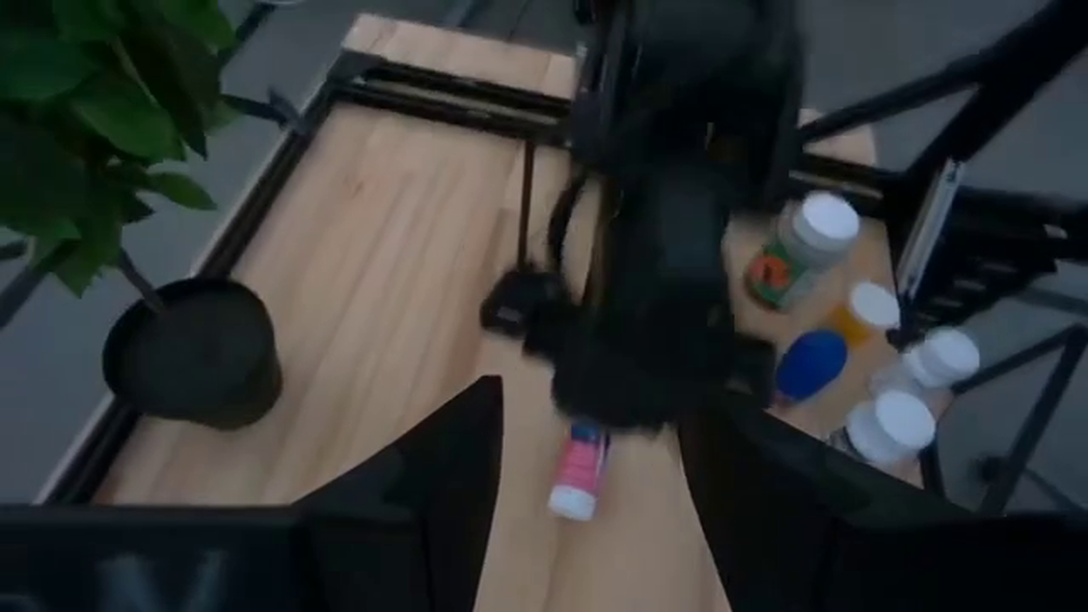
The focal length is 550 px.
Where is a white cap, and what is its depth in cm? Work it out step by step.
Position in the image: (889, 422)
Edge pixels: (853, 447), (926, 408)
Size in pixels = sqrt((926 - 853)**2 + (447 - 408)**2) = 83 px
Actual size ~ 5.9 cm
Distance = focal length * actual size / size in pixels = 550 * 5.9 / 83 = 39.1 cm
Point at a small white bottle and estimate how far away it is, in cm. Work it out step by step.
Position in the image: (939, 362)
Edge pixels: (908, 347), (941, 393)
Size in pixels = sqrt((941 - 908)**2 + (393 - 347)**2) = 57 px
Actual size ~ 4.5 cm
Distance = focal length * actual size / size in pixels = 550 * 4.5 / 57 = 43.4 cm
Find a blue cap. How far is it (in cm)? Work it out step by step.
Position in the image: (813, 359)
Edge pixels: (781, 393), (840, 335)
Size in pixels = sqrt((840 - 781)**2 + (393 - 335)**2) = 83 px
Actual size ~ 6.4 cm
Distance = focal length * actual size / size in pixels = 550 * 6.4 / 83 = 42.4 cm
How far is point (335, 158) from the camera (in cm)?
66.2
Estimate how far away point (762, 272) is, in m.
0.53
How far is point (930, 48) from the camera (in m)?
2.40
